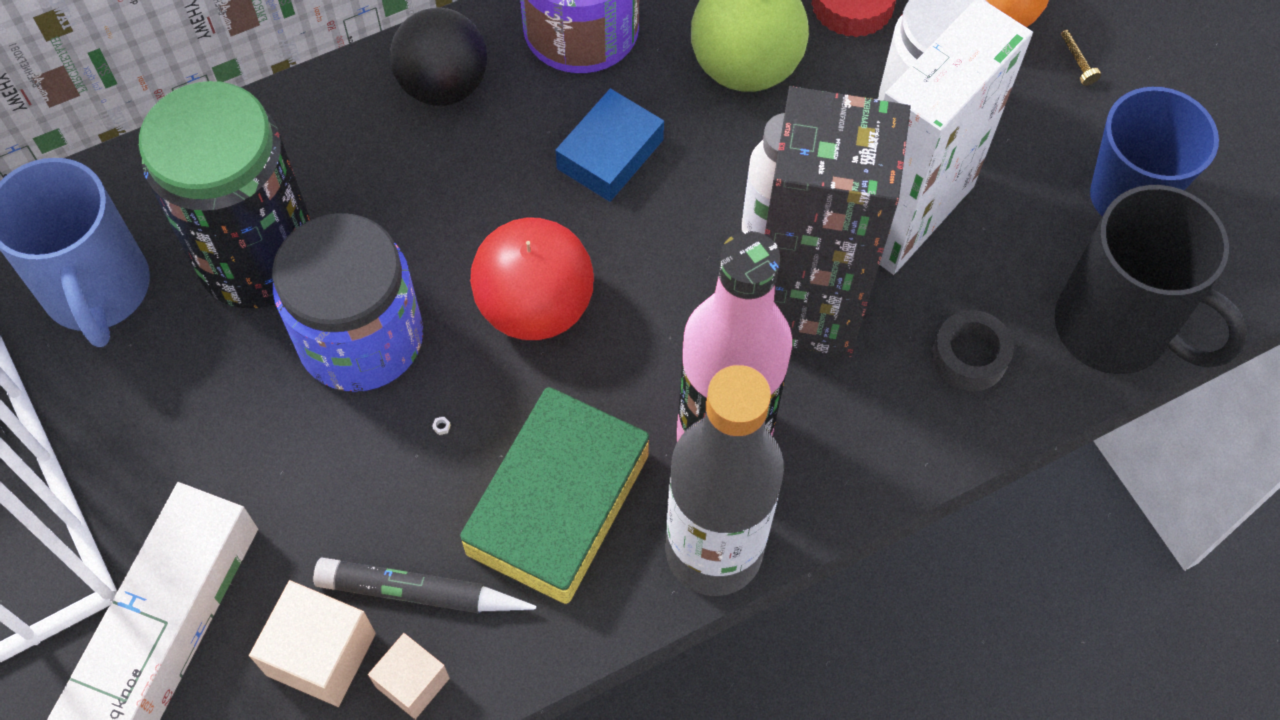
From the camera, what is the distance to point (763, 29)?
102.1 centimetres

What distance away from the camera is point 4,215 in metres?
0.94

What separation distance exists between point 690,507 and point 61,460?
42.0cm

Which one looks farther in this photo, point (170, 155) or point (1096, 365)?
point (1096, 365)

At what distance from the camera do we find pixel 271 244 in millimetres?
943

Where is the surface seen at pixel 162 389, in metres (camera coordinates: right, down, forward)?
(-0.308, 0.019, 0.979)

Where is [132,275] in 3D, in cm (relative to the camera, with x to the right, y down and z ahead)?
(-32.8, -5.5, 98.3)

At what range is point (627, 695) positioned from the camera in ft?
5.74

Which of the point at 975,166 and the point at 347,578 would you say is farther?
the point at 975,166

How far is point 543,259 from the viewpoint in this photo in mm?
941

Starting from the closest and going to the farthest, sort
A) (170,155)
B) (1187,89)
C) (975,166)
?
(170,155), (975,166), (1187,89)

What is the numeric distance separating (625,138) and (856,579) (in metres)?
0.92

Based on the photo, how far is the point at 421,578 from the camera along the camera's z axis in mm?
908

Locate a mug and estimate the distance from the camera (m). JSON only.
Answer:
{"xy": [1156, 256], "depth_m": 0.982}

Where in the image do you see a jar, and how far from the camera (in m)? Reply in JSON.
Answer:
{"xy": [347, 302], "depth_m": 0.899}

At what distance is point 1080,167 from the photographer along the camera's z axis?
1.06 metres

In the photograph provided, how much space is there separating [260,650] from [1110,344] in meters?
0.55

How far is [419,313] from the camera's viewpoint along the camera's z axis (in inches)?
38.50

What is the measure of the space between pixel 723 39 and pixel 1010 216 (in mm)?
230
